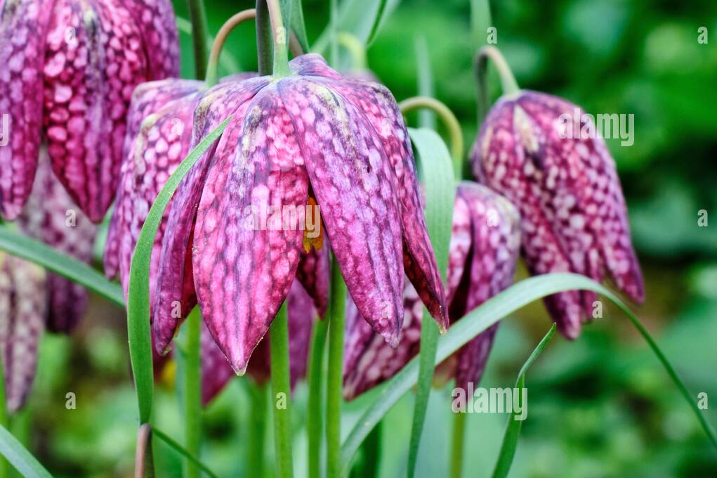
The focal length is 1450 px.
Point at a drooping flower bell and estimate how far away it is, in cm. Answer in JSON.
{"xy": [279, 199], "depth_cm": 18.7}
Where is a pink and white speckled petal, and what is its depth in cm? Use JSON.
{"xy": [251, 228], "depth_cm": 18.6}
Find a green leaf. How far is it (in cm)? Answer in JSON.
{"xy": [439, 243], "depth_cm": 21.6}
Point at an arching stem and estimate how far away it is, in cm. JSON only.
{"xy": [270, 34], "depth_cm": 20.2}
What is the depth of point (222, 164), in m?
0.189
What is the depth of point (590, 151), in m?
0.242
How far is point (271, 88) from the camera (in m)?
0.192
